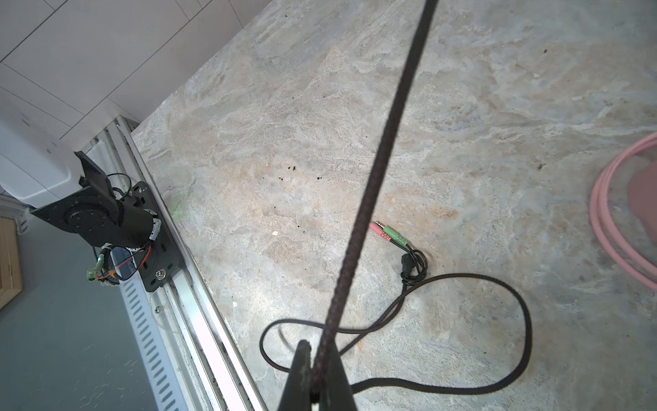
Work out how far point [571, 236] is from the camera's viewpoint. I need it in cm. 25.2
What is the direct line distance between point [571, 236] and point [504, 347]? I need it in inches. 5.3
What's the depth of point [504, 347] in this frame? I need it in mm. 240
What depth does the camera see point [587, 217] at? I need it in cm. 25.3
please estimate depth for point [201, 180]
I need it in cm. 41.6
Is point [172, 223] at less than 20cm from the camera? no
